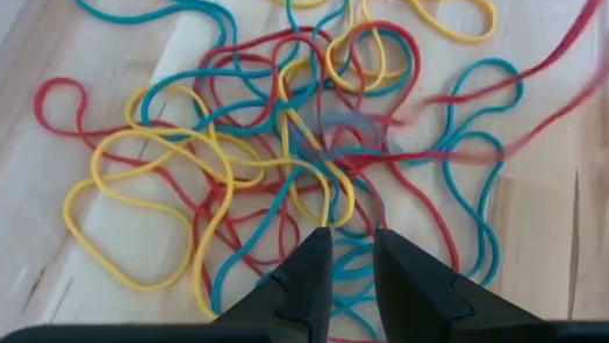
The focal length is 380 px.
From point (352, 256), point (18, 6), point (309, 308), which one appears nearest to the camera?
point (309, 308)

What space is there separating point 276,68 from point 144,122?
6.5cm

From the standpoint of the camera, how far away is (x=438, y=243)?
172mm

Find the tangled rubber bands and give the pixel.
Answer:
(291,150)

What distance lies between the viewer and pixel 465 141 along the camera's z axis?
0.619 feet

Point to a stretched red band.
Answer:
(558, 56)

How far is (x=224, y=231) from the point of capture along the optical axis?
0.549ft

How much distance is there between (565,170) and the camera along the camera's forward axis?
0.19 metres

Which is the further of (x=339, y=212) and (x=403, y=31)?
(x=403, y=31)

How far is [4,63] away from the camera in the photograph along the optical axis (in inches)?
7.48

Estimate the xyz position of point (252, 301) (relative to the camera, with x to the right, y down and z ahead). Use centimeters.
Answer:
(-0.9, 2.2, 6.4)

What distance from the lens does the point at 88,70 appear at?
0.19m

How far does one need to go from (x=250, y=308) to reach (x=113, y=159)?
14.1 centimetres

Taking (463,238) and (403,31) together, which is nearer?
(463,238)

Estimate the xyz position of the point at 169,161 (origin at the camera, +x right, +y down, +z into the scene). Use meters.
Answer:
(-0.062, -0.005, 0.177)

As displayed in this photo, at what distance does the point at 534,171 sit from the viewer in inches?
7.30

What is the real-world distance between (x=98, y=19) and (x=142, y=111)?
0.06 m

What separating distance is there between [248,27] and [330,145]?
79 millimetres

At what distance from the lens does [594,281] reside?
16.9cm
